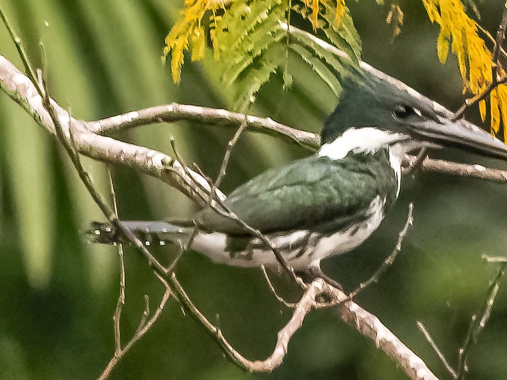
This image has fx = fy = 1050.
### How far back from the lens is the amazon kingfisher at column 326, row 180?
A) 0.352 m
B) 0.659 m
B

